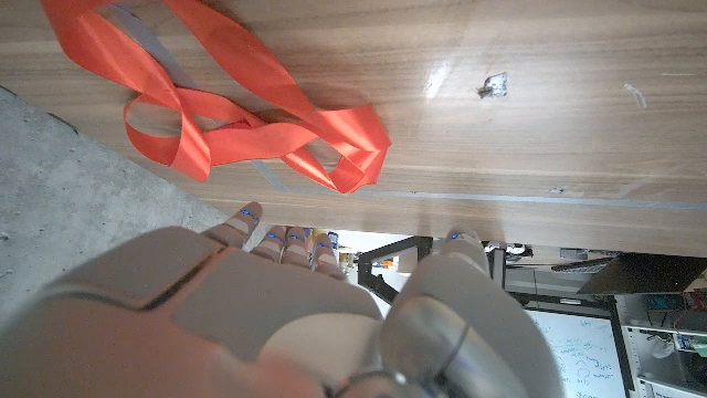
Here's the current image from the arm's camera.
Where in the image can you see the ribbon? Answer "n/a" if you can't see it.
<221, 105>
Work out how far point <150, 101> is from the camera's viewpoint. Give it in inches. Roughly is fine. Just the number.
10
